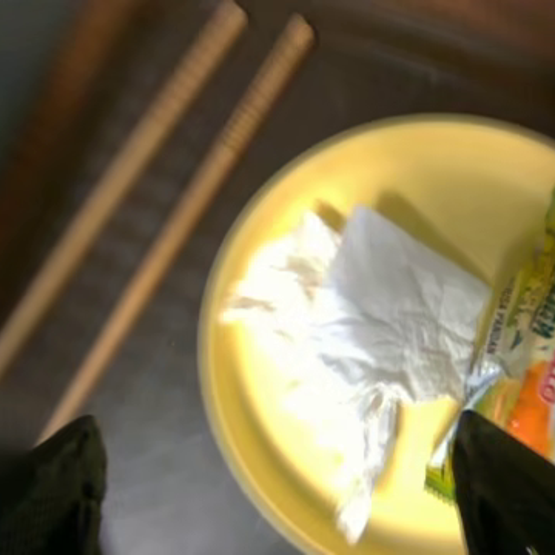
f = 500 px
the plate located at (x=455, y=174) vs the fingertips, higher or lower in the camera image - higher
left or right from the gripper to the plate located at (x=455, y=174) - right
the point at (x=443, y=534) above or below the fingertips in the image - below
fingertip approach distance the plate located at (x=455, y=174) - 14 centimeters
